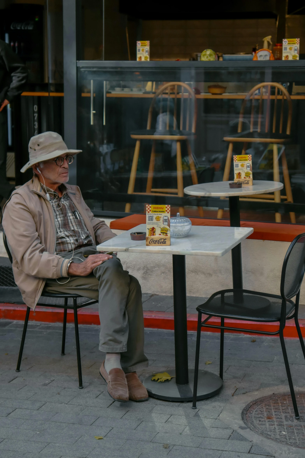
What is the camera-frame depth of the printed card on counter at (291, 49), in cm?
906.7
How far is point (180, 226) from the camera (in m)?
5.757
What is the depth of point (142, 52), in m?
10.002
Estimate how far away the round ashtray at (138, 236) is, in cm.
573.6
